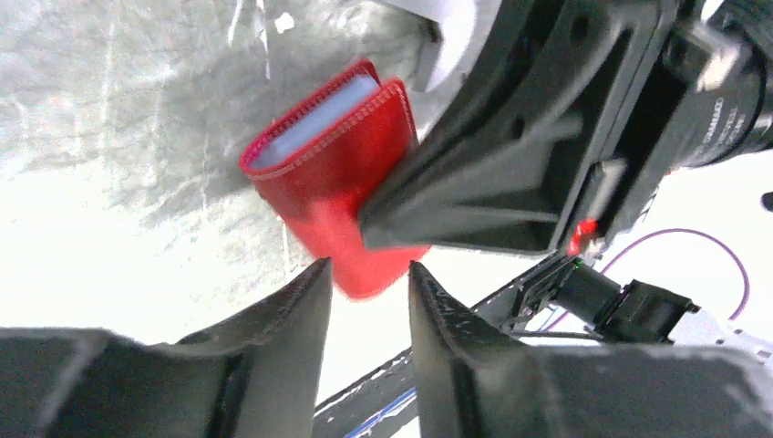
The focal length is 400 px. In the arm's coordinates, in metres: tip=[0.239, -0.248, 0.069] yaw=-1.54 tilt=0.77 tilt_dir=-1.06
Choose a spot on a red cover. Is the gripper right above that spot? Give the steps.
Red cover: pixel (317, 186)
Going straight down, the gripper lands at: (322, 230)
Offset right in the picture ≈ -0.001 m
Offset up in the picture ≈ 0.023 m
Picture right, in the arm's axes = (cos(yaw), sin(yaw)) = (cos(-1.54), sin(-1.54)) = (0.031, -1.000)
Picture up, in the arm's axes = (-sin(yaw), cos(yaw)) = (1.000, 0.031)
Move = offset right × picture right + offset up × picture up = -0.001 × (0.031, -1.000) + 0.023 × (1.000, 0.031) = (0.023, 0.002) m
Target = tip + move = (0.239, -0.248) + (0.023, 0.002) = (0.262, -0.246) m
Distance to move = √(0.023² + 0.002²) = 0.023 m
Lined up (within 0.02 m)? 0.023 ≥ 0.02, so no
